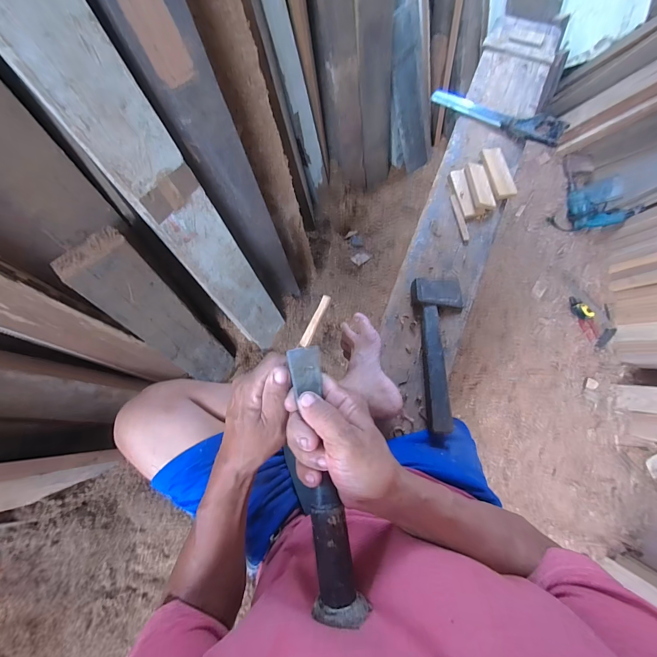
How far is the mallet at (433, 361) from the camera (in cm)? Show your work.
Edge pixels: (423, 277), (443, 443)
True span ≈ 35.6 cm
Span in the image = √((443 − 423)² + (443 − 277)²) = 167 px
Focal length ≈ 320 px
Distance from the camera = focal length × true span / span in the image = 320 × 35.6 / 167 = 68.2 cm
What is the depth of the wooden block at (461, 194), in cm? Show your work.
Edge pixels: (455, 170), (468, 219)
True span ≈ 12.7 cm
Span in the image = √((468 − 455)² + (219 − 170)²) = 51 px
Distance from the camera = focal length × true span / span in the image = 320 × 12.7 / 51 = 79.7 cm
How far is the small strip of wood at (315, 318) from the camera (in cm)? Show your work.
Edge pixels: (328, 296), (302, 347)
True span ≈ 5.5 cm
Span in the image = √((328 − 302)² + (347 − 296)²) = 57 px
Distance from the camera = focal length × true span / span in the image = 320 × 5.5 / 57 = 30.9 cm
